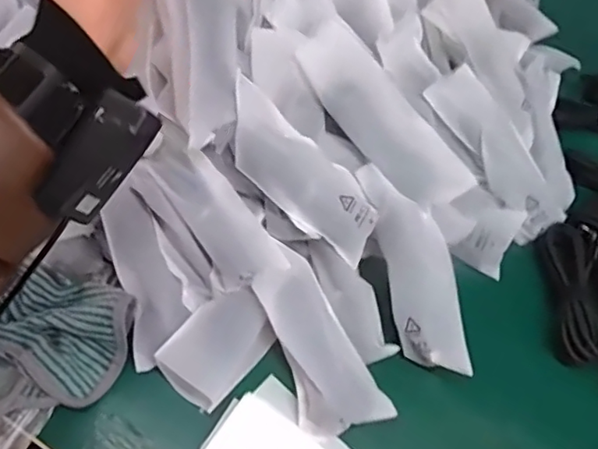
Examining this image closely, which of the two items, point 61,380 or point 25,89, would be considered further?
point 61,380

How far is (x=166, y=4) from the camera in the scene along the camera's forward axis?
1.249 feet

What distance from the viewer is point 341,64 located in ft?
1.331

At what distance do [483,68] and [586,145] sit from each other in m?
0.149

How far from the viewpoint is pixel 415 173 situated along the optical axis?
1.414 ft

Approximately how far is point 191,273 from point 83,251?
0.085 meters

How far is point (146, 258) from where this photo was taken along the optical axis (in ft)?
1.333

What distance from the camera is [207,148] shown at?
1.325 feet

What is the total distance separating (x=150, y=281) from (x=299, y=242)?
11.4 cm

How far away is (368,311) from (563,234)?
0.585 feet

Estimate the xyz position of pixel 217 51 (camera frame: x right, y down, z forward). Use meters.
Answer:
(-0.055, -0.115, 0.379)

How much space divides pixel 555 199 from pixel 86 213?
368 millimetres

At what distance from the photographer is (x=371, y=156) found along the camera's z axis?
1.402 feet

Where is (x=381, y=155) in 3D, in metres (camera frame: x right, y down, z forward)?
(0.060, -0.050, 0.426)

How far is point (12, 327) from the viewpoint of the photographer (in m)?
0.393

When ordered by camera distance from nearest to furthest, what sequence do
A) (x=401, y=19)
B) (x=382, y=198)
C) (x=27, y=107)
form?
(x=27, y=107) < (x=382, y=198) < (x=401, y=19)

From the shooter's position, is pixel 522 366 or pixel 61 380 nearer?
pixel 61 380

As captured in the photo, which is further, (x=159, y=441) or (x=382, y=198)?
(x=382, y=198)

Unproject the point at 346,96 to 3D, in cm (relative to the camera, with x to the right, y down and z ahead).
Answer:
(3.3, -9.0, 41.0)

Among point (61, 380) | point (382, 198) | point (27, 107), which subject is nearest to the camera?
point (27, 107)

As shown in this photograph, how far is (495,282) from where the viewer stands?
1.522 ft

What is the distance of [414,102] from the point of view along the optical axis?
0.449m

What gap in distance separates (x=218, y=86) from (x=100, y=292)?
166 millimetres
